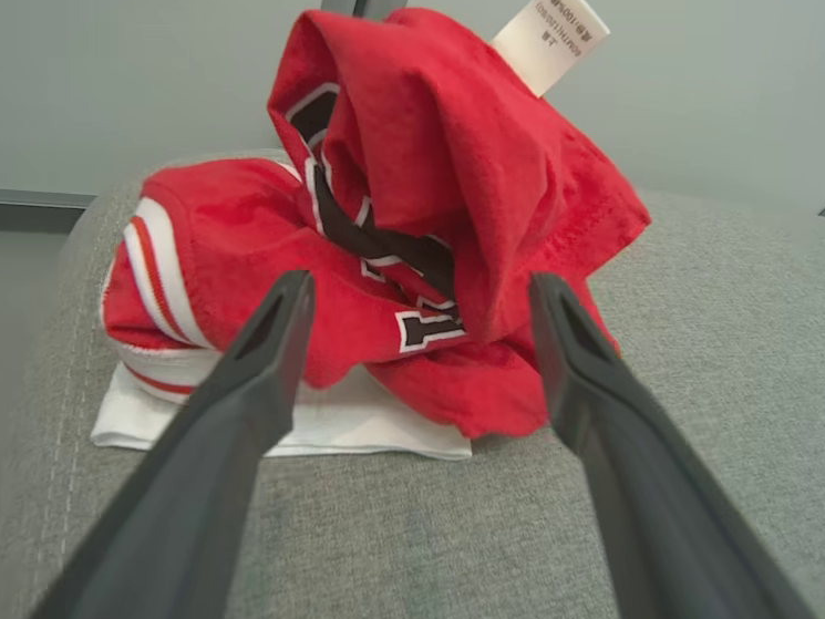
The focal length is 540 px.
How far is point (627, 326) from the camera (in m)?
0.269
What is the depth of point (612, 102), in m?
0.704
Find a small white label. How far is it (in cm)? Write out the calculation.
Location: (550, 34)
Endpoints: (524, 7), (575, 63)
Span in the image = √((575 − 524)² + (63 − 7)²) = 76 px
Physical span ≈ 2.5 cm
Depth = focal length × physical span / span in the image = 540 × 2.5 / 76 = 17.8 cm
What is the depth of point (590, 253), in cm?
17.4
